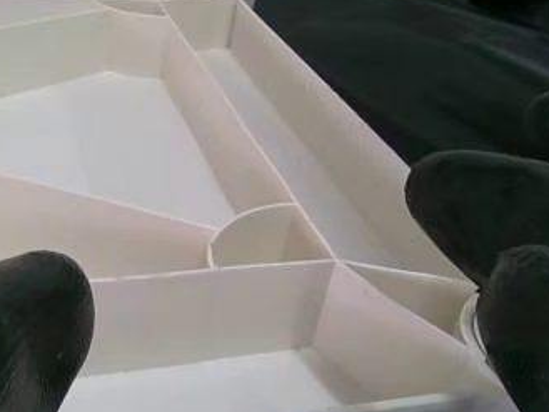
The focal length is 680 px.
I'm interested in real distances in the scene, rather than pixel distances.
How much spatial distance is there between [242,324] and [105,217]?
48mm

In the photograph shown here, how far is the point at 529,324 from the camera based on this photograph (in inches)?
3.52

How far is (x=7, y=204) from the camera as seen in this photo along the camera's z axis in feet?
0.623

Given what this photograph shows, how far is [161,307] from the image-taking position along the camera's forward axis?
165 millimetres

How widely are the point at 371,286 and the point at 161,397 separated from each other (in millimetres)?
60

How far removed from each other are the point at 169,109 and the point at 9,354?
25.9 cm

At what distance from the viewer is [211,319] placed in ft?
0.571

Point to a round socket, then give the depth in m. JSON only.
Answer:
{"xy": [264, 231], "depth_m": 0.200}

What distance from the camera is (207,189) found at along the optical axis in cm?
26.6

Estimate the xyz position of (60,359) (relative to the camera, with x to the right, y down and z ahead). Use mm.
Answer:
(-28, 20, 87)

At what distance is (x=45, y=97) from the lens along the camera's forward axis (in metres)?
0.310

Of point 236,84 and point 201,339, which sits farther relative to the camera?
point 236,84

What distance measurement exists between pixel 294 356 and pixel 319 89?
145 millimetres

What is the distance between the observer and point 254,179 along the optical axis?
239 mm

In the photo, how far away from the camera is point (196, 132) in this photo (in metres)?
0.297

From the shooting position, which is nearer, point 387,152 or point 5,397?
point 5,397

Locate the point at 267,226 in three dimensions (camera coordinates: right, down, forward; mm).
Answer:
(-2, 6, 200)

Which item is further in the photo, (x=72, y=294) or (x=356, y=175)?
(x=356, y=175)
